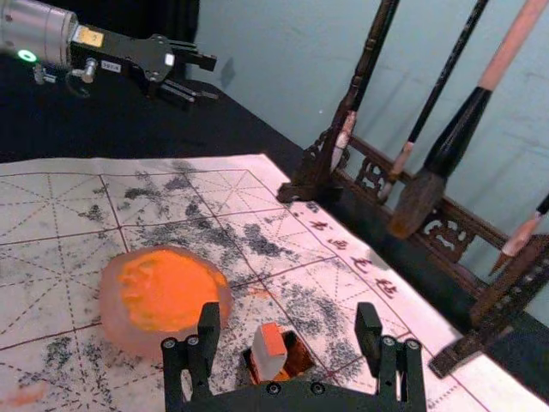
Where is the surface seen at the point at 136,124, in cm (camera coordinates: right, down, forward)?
(-21.1, -12.7, 52.4)

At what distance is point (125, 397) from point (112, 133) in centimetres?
38.0

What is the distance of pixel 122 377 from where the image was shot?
204 mm

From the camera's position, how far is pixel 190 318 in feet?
0.749

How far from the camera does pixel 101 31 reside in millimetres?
345

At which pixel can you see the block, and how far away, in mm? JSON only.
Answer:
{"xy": [270, 350], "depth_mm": 156}

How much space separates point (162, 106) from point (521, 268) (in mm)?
588

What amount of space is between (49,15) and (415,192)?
0.371 meters

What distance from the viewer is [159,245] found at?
11.27 inches

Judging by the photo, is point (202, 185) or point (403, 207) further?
point (202, 185)

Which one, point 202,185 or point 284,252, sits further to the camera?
point 202,185

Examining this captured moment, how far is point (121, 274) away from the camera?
250 mm

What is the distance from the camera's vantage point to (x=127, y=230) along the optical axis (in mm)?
314

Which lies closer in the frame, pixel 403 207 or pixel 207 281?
pixel 207 281

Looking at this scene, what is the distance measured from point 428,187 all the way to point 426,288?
126mm

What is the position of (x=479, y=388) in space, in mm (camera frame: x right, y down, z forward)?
(162, 143, 262)

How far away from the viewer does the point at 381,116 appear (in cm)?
49.1

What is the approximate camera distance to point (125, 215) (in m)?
0.332
